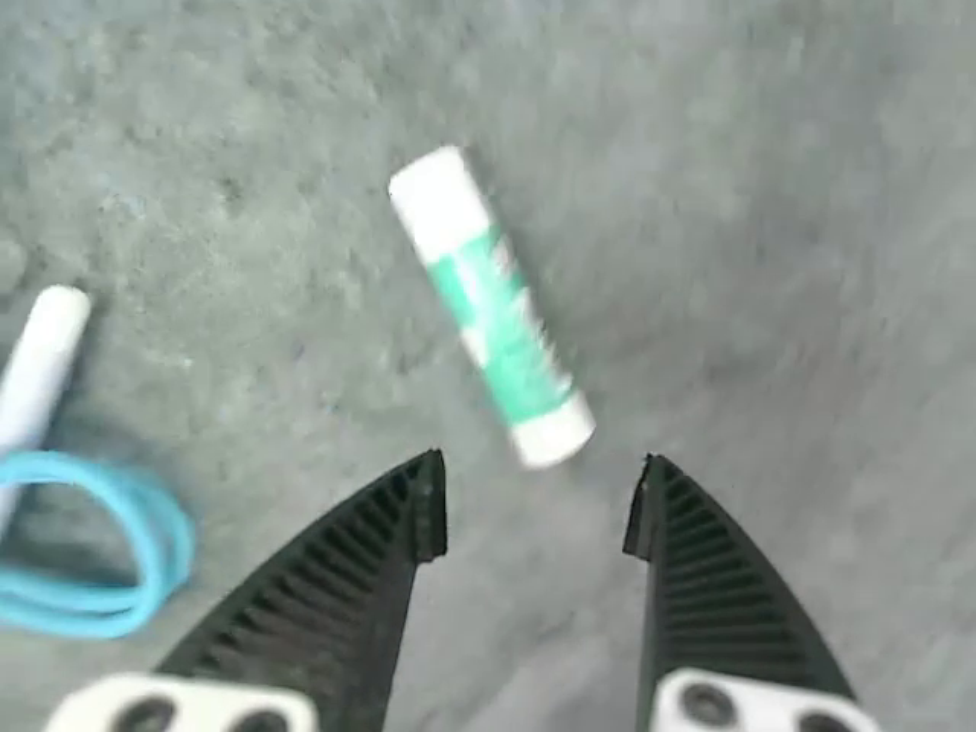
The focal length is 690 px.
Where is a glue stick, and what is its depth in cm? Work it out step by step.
Position in the image: (491, 305)
Opposite edges: (418, 158), (567, 457)
Apparent size = sqrt((567 - 418)**2 + (457 - 158)**2) = 334 px
Real size ~ 8.7 cm
Depth = focal length * real size / apparent size = 690 * 8.7 / 334 = 18.0 cm
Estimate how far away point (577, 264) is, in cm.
19.3
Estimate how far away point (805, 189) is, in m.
0.20
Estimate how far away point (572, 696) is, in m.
0.20
